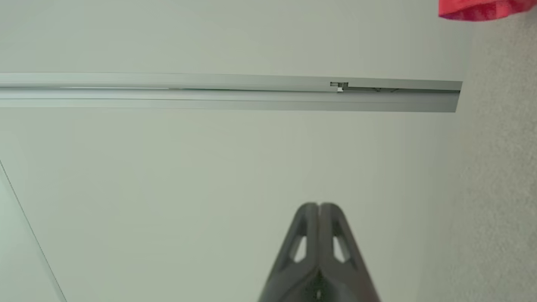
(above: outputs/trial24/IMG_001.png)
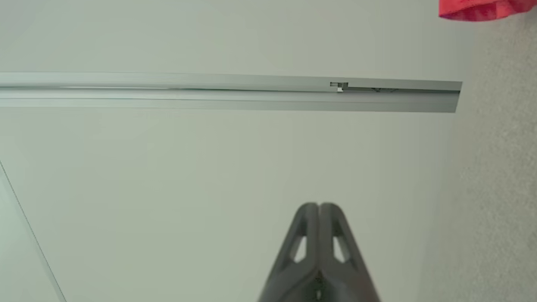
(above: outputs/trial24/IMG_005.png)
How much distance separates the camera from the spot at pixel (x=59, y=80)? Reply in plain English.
Its depth is about 32.9 inches.
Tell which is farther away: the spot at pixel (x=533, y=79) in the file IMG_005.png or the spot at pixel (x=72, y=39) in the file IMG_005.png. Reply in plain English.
It's the spot at pixel (x=72, y=39) in the file IMG_005.png.
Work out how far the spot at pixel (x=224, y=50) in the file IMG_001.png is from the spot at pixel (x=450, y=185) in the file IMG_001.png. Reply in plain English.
Somewhere around 20.3 inches.
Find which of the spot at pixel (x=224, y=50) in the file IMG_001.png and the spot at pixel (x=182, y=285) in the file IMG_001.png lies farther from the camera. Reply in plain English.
The spot at pixel (x=182, y=285) in the file IMG_001.png sits farther back.
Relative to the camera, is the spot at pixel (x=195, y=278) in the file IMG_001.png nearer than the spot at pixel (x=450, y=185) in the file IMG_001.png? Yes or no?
No
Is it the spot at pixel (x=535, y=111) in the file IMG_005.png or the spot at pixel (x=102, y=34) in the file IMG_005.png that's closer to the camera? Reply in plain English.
The spot at pixel (x=535, y=111) in the file IMG_005.png is in front.
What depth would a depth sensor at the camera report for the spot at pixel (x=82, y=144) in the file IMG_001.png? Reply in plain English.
Estimated at 35.1 inches.
